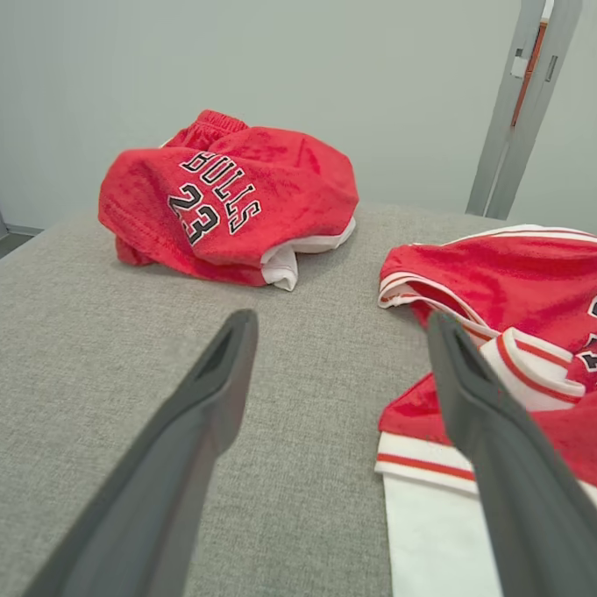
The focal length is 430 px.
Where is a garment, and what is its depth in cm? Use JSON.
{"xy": [226, 200], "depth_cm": 28.6}
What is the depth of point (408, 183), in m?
0.749
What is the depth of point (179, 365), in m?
0.240
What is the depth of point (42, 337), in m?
0.254
